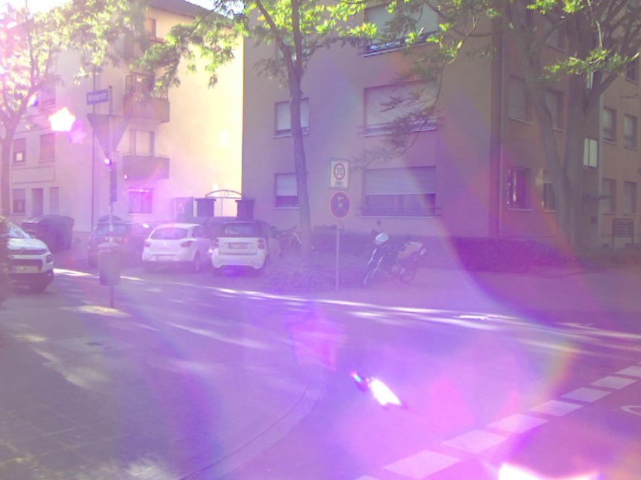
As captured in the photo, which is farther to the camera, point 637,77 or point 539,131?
point 637,77

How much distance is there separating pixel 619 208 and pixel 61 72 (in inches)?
1045

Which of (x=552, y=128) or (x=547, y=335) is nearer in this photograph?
(x=547, y=335)

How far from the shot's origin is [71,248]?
28.4 m

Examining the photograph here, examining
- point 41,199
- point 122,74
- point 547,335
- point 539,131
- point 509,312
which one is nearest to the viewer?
point 547,335

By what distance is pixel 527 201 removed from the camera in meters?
25.5

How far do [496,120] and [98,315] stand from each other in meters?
16.7

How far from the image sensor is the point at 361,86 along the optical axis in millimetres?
25885

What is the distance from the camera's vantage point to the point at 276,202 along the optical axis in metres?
28.6

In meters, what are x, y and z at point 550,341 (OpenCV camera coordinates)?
(2.68, 1.17, 9.08)

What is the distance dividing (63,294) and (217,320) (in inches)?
160

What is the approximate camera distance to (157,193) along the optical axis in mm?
34203

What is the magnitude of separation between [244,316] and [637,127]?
28876 mm

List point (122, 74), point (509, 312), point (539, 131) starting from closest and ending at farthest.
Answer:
point (509, 312)
point (539, 131)
point (122, 74)

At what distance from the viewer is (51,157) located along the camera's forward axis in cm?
3415

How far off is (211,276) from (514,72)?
12459 millimetres

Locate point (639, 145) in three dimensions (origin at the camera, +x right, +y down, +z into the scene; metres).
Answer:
(13.75, -4.09, 33.94)

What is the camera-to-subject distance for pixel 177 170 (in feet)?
115

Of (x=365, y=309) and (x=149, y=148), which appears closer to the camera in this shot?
(x=365, y=309)

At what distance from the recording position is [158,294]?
43.7 ft

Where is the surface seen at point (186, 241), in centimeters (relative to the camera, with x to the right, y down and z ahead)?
(-390, 4, 1964)

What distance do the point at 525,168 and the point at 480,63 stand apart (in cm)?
442

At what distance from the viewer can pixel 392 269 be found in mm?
16894
